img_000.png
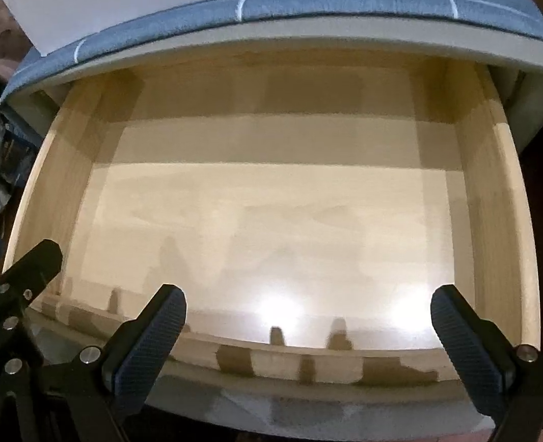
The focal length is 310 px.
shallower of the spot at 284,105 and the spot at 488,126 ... The spot at 488,126.
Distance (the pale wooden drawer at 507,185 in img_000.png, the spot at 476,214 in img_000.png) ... 0.054 m.
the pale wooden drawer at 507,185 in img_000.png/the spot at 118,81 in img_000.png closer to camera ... The pale wooden drawer at 507,185 in img_000.png.
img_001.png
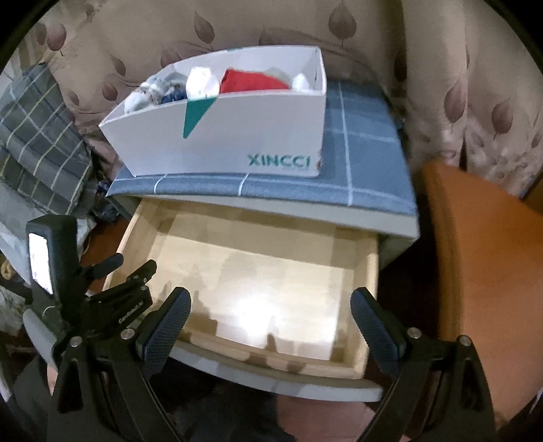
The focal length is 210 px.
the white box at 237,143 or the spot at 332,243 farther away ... The spot at 332,243.
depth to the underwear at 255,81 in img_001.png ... 0.198 m.
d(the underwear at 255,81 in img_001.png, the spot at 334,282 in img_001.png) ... 0.310 m.
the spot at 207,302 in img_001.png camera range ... 0.327 m.
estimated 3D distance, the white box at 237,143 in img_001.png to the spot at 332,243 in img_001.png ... 0.234 m.
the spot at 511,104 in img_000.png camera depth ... 0.177 m.
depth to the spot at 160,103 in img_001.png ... 0.244 m.
